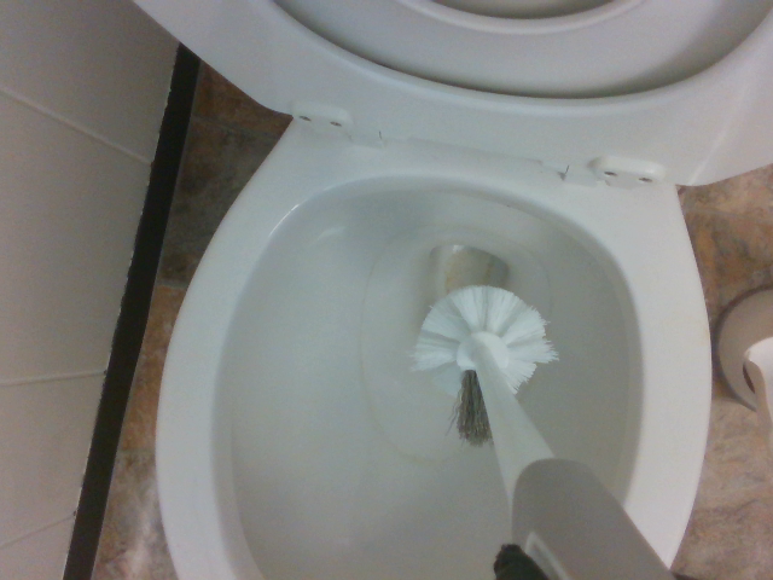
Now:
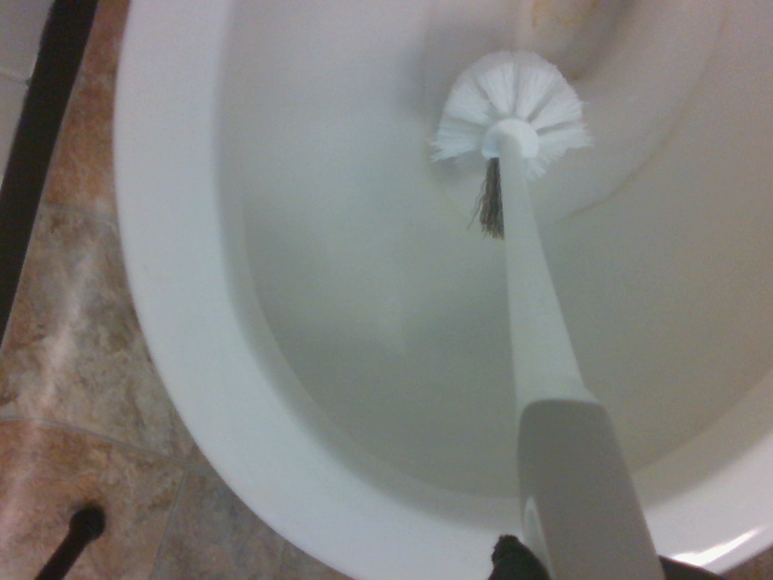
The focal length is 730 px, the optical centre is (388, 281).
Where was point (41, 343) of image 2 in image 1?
[123, 556]
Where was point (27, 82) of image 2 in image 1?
[104, 373]
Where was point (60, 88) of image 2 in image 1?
[128, 369]
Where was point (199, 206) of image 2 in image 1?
[208, 498]
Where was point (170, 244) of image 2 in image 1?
[193, 525]
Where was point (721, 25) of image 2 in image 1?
[550, 304]
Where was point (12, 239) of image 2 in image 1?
[99, 481]
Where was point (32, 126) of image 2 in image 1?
[109, 401]
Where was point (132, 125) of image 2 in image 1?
[167, 459]
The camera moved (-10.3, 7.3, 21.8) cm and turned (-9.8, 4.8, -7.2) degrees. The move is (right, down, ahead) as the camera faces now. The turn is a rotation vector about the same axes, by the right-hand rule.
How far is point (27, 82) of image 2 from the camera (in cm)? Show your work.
In image 1: (104, 373)
Lens distortion: small
Without the rotation = (104, 373) rotated by (9.8, -4.8, 7.2) degrees = (30, 207)
Disparity in y = 207 - 82 = 125 px
Pixels from centre = 207 - 281 = -74 px
Depth = (focal length * move down - pixels from centre * move ahead) / disparity = (730 * 7.3 - (-74) * 21.8) / 125 = (5329 - (-1613.2)) / 125 = 6942.2 / 125 = 55.5 cm
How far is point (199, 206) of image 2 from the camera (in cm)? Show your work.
In image 1: (208, 498)
Lens distortion: small
Without the rotation = (208, 498) rotated by (9.8, -4.8, 7.2) degrees = (131, 344)
Disparity in y = 344 - 206 = 138 px
Pixels from centre = 344 - 281 = 63 px
Depth = (focal length * move down - pixels from centre * move ahead) / disparity = (730 * 7.3 - 63 * 21.8) / 138 = (5329 - 1373.4) / 138 = 3955.6 / 138 = 28.7 cm
